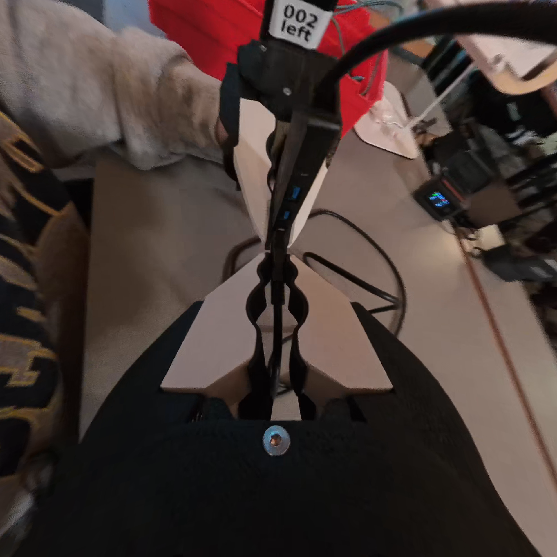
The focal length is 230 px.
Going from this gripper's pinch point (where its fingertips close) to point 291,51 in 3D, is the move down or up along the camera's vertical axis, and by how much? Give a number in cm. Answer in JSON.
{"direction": "up", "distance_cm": 16.0}

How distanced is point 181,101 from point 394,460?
28.7 cm

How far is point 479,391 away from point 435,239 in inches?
10.06

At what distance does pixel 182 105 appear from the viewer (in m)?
0.218

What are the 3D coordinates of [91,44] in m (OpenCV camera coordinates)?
(-0.162, -0.203, 0.203)

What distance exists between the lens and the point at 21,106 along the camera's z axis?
20.1 cm

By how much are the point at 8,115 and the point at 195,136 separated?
0.457 feet

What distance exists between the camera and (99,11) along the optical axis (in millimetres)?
331

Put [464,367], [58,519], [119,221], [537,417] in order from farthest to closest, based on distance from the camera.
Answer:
[537,417]
[464,367]
[119,221]
[58,519]

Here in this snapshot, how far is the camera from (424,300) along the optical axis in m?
0.368

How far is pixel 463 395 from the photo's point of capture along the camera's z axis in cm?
33.6

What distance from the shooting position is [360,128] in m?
0.442

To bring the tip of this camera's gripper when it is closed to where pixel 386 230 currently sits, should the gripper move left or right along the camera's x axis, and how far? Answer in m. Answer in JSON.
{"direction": "right", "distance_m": 0.178}

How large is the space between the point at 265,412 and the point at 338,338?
0.165 metres

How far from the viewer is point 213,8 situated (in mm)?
257

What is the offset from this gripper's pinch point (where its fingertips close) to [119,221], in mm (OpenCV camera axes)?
(-155, -42, 75)

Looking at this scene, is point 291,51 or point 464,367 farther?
point 464,367

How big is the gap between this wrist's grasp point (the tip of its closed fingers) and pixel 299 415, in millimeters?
175

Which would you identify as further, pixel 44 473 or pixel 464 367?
pixel 464 367

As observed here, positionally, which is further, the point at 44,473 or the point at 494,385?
the point at 494,385

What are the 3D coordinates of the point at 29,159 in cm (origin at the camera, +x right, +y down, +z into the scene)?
(-20.2, -9.7, 19.0)

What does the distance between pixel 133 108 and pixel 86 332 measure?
0.205 m

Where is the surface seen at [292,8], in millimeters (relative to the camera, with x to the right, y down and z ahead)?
(9, -178, 154)

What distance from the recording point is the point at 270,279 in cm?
13.4

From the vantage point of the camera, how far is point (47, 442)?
6.51 inches

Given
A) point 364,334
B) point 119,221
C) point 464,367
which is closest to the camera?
point 364,334

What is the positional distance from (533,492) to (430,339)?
25.3 cm
